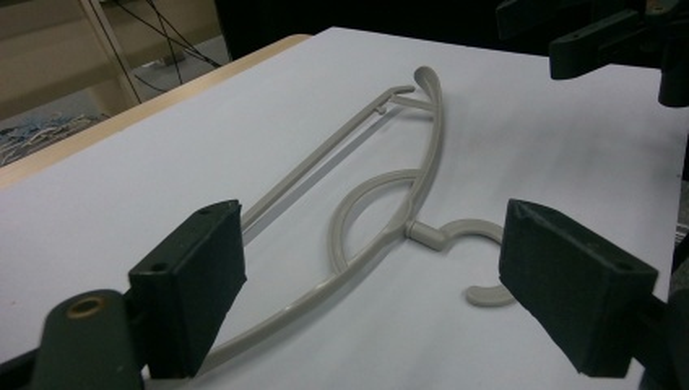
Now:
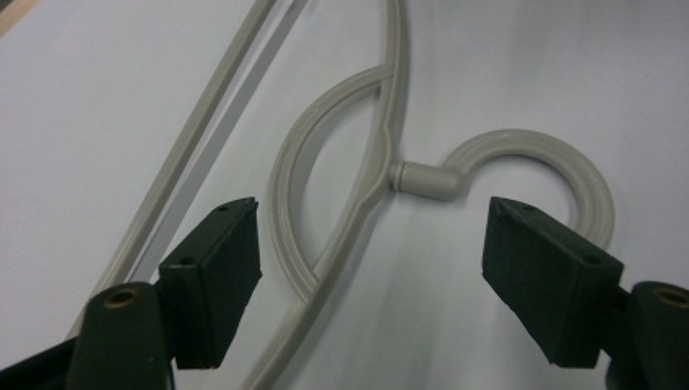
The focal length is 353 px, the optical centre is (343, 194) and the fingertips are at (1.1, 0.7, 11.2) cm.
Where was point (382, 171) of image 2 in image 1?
[402, 221]
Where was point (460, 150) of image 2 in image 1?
[452, 223]
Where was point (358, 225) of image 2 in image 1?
[379, 246]
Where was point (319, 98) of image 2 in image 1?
[375, 177]
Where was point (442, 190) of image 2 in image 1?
[434, 241]
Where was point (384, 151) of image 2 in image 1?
[405, 213]
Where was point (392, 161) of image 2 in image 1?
[409, 218]
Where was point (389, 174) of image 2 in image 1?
[405, 224]
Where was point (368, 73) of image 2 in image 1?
[409, 171]
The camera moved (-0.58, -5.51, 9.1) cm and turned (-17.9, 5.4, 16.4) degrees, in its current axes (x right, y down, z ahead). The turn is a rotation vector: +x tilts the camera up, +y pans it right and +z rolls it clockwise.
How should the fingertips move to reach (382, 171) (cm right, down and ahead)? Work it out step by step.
Same point in image 1: (402, 221)
Lens distortion: small
Without the rotation = (402, 221) rotated by (17.9, -5.4, -16.4) degrees = (359, 97)
Parallax in y = 97 - 171 = -74 px
Pixels from centre = 97 - 194 = -97 px
Depth = (focal length × move down - pixels from centre × move ahead) / parallax = (353 × (-5.51) - (-97) × 9.1) / (-74) = (-1945.03 - (-882.7)) / (-74) = -1062.33 / (-74) = 14.4 cm
Right of the camera = (x - centre x) × depth / focal length = (382 - 343) × 14.4 / 353 = 1.6 cm
Down from the camera = (y - centre y) × depth / focal length = (171 - 194) × 14.4 / 353 = -0.9 cm
From the fingertips = (right, down, depth) - fingertips = (1.6, -0.9, 14.4) - (1.1, 0.7, 11.2) = (0.5, -1.6, 3.2) cm
Between the fingers? no
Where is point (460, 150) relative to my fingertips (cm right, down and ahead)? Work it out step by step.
Same point in image 1: (452, 223)
Lens distortion: small
Without the rotation = (452, 223) rotated by (17.9, -5.4, -16.4) degrees = (408, 85)
Parallax in y = 85 - 150 = -65 px
Pixels from centre = 85 - 194 = -109 px
Depth = (focal length × move down - pixels from centre × move ahead) / parallax = (353 × (-5.51) - (-109) × 9.1) / (-65) = (-1945.03 - (-991.9)) / (-65) = -953.13 / (-65) = 14.7 cm
Right of the camera = (x - centre x) × depth / focal length = (460 - 343) × 14.7 / 353 = 4.9 cm
Down from the camera = (y - centre y) × depth / focal length = (150 - 194) × 14.7 / 353 = -1.8 cm
From the fingertips = (right, down, depth) - fingertips = (4.9, -1.8, 14.7) - (1.1, 0.7, 11.2) = (3.8, -2.5, 3.5) cm
Between the fingers? no
